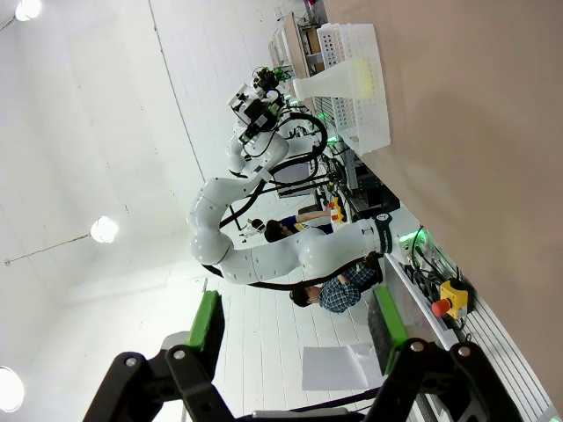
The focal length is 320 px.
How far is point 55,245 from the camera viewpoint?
388.9cm

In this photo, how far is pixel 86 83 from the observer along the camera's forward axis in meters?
3.470

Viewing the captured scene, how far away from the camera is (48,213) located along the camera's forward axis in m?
3.811

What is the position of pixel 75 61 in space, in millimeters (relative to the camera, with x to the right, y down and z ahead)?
(-2780, -2066, 3282)

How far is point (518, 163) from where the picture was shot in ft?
0.903

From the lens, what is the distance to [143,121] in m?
3.957

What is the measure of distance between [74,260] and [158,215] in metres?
1.600

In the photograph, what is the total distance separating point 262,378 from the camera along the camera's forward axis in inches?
98.25

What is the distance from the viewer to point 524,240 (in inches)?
11.39

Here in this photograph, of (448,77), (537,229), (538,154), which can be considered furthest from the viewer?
(448,77)

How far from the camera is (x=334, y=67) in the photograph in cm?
68.5

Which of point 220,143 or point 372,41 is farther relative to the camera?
point 220,143

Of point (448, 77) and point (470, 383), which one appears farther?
point (448, 77)

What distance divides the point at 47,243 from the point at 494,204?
4988mm

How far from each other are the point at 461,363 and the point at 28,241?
4.762 m

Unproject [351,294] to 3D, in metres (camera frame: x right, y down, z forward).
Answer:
(0.655, 0.744, 2.944)

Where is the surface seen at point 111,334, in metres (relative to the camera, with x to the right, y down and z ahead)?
(-1.960, 1.354, 3.117)

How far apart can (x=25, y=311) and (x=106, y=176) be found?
7.383ft

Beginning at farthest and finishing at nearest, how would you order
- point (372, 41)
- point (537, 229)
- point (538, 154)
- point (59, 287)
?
1. point (59, 287)
2. point (372, 41)
3. point (537, 229)
4. point (538, 154)

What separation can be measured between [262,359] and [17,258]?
130.56 inches

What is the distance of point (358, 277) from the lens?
291.4 cm

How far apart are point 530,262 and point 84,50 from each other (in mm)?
4732

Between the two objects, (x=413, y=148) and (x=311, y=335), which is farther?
(x=311, y=335)
